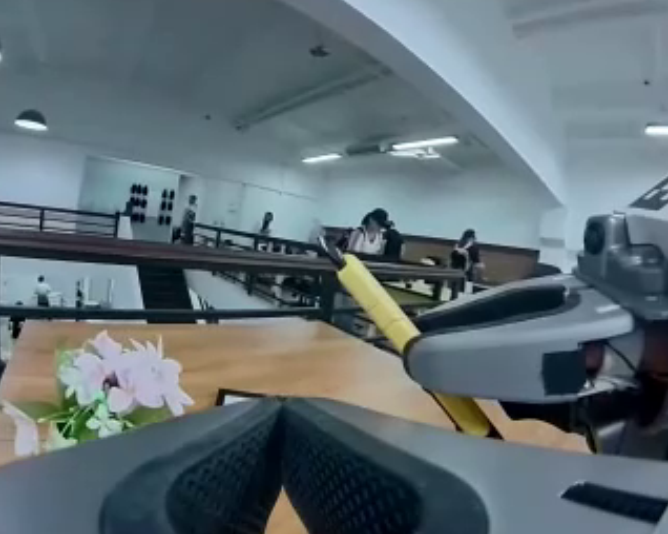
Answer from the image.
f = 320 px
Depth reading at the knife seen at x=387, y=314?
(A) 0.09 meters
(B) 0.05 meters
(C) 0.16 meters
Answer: (C)
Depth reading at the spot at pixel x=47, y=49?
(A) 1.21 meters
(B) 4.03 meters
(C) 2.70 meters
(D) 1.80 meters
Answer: (C)
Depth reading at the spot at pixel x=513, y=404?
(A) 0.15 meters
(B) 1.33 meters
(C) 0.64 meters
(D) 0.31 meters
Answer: (A)
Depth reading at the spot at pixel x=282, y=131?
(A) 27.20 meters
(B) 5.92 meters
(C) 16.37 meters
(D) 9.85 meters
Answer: (B)
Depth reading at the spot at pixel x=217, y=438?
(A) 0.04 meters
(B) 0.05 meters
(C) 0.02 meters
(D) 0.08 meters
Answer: (D)
